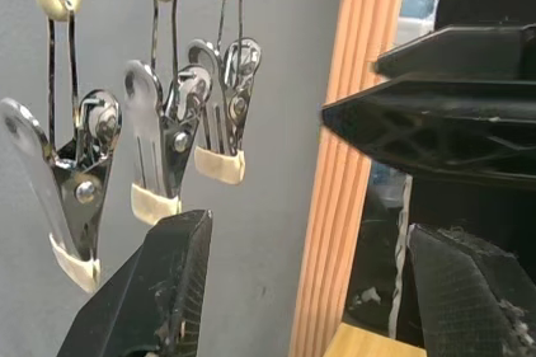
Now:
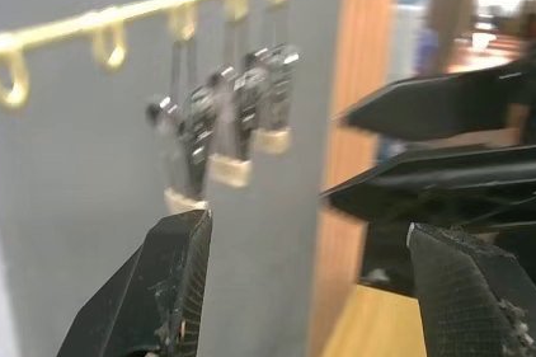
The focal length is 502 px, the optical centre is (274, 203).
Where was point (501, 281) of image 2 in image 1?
on the gripper
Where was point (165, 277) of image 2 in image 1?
on the gripper
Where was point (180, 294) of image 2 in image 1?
on the gripper
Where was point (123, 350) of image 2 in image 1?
on the gripper
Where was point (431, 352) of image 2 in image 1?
on the gripper
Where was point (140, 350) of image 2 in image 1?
on the gripper
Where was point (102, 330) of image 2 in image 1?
on the gripper
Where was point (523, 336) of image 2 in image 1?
on the gripper
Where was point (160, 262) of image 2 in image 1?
on the gripper
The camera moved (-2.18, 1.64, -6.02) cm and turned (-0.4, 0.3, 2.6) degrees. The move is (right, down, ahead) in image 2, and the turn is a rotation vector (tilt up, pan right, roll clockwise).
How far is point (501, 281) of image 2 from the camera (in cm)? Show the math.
In image 1: it moves with the camera, so can't triangulate
Depth ≈ 7.3 cm
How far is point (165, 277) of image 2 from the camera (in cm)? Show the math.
In image 1: it moves with the camera, so can't triangulate
Depth ≈ 7.2 cm
